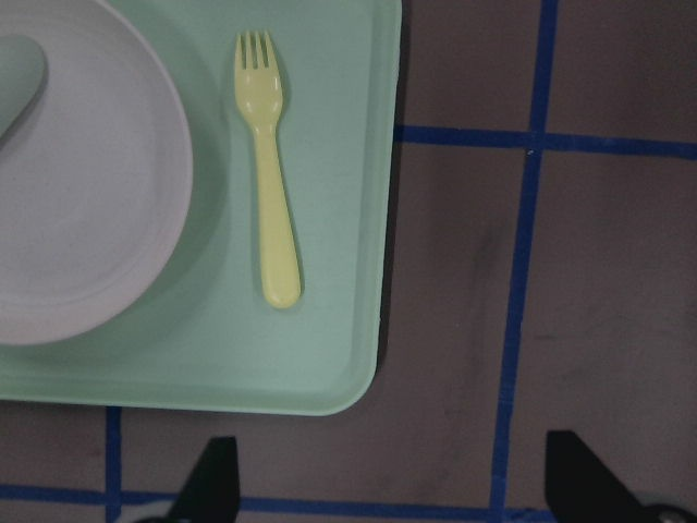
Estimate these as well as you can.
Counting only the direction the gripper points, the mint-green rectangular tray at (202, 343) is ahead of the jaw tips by 14 centimeters.
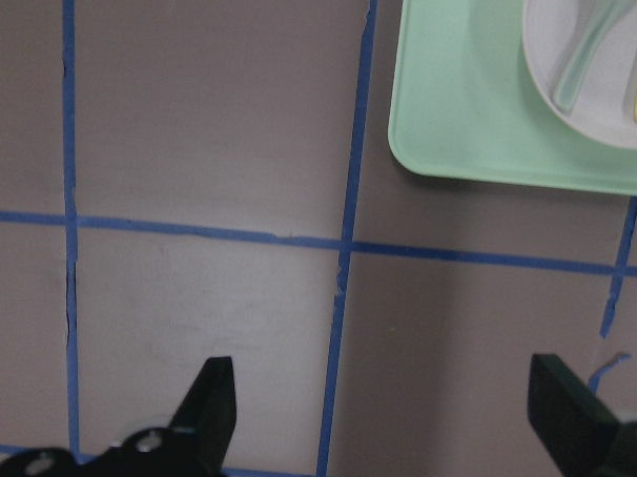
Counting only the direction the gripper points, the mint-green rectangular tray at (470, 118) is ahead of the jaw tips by 26 centimeters.
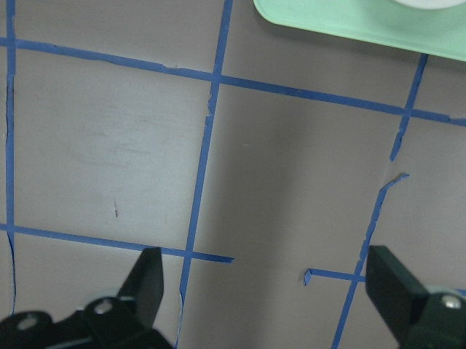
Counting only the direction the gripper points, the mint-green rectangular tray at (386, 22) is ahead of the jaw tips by 27 centimeters.
